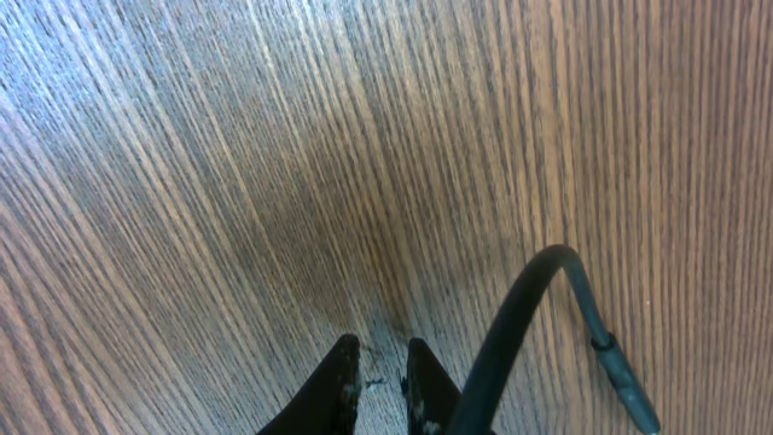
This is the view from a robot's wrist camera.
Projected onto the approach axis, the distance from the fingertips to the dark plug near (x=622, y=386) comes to 0.013 metres.
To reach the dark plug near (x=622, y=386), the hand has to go right.
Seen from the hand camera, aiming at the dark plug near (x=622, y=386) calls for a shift down.
